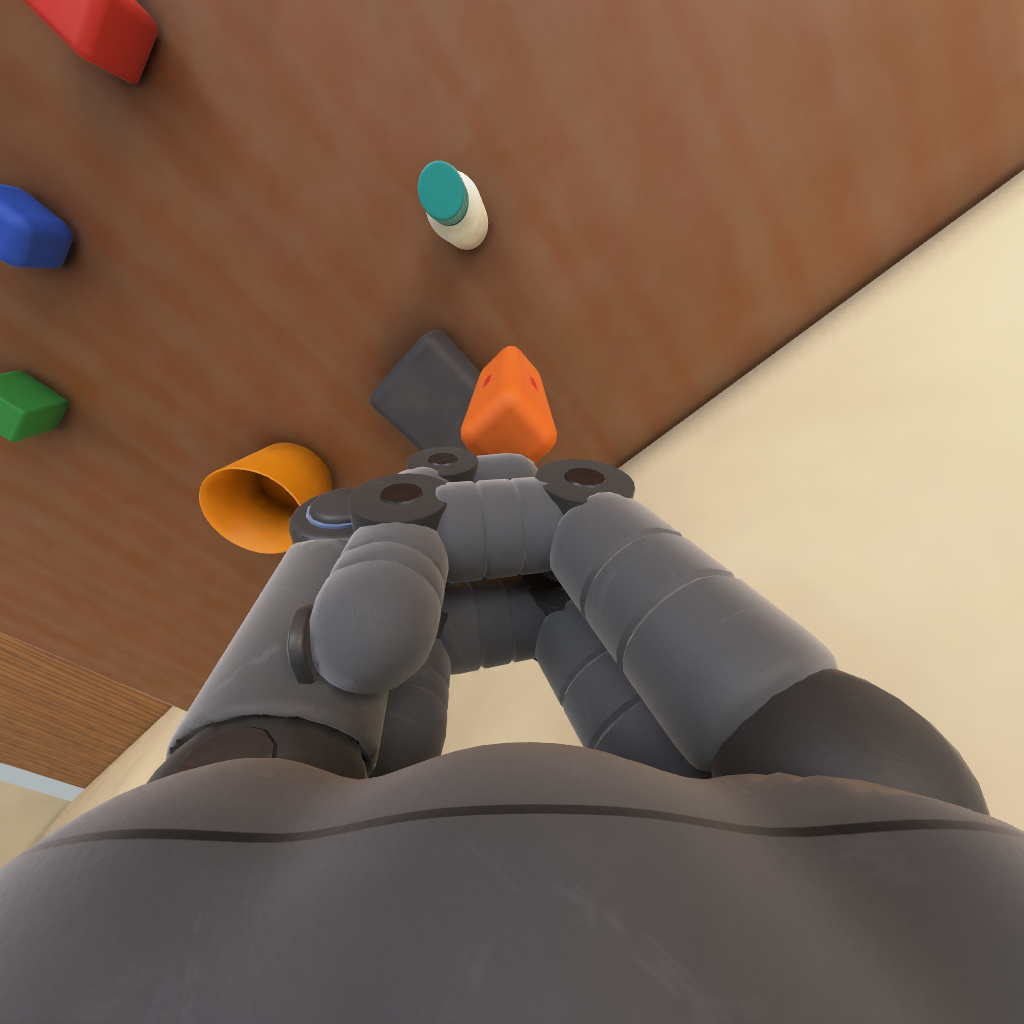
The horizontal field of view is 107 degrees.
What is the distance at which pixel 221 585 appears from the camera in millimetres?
535

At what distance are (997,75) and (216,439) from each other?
74.0 centimetres

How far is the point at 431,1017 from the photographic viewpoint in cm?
1.8

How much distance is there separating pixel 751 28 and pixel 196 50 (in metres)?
0.393

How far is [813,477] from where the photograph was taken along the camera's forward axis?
0.256 meters

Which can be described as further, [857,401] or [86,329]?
[86,329]

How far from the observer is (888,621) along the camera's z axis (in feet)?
0.586

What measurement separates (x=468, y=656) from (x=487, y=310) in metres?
0.346

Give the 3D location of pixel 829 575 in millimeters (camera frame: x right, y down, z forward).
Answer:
(176, 35, 209)

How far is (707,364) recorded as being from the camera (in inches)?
14.94

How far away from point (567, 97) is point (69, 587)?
2.731 feet

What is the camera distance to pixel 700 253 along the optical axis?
1.087 ft

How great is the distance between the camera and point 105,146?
0.970 feet

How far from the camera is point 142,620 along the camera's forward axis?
0.572 m

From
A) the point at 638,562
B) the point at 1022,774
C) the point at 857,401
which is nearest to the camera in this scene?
the point at 638,562

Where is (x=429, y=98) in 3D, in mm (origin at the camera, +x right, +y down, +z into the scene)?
(-62, -309, 282)

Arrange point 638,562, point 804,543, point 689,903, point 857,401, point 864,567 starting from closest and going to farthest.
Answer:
point 689,903 → point 638,562 → point 864,567 → point 804,543 → point 857,401

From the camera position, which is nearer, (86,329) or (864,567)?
(864,567)

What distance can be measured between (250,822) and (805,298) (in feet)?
1.599

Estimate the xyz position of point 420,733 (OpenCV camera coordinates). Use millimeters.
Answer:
(-17, 42, 71)

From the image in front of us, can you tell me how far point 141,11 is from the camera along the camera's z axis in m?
0.250

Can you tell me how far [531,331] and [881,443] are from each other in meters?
0.281

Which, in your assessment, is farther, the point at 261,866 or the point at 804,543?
the point at 804,543
